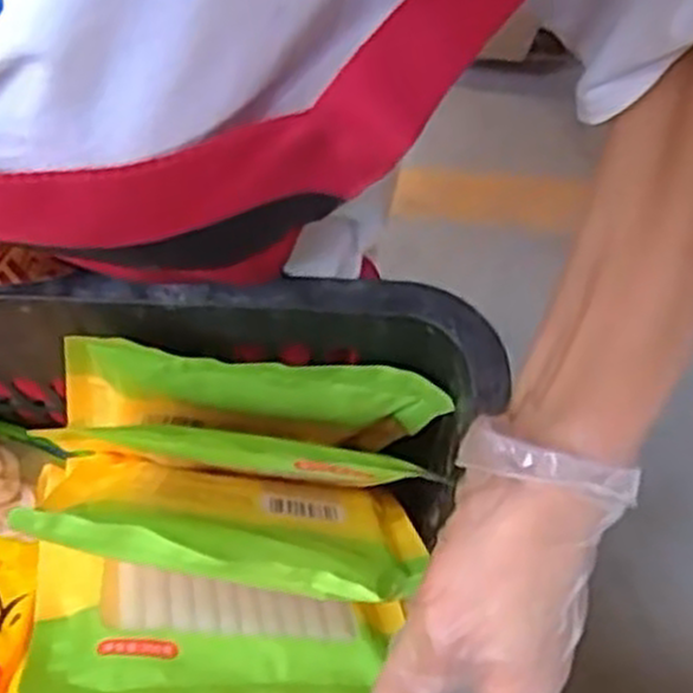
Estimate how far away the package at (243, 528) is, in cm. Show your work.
Opposite edges: (16, 510), (425, 566)
Physical size ≈ 18.3 cm
Size in pixels = sqrt((425 - 16)^2 + (566 - 510)^2) = 413 px
Focal length ≈ 910 px
Distance from the camera = focal length * physical size / size in pixels = 910 * 18.3 / 413 = 40.3 cm
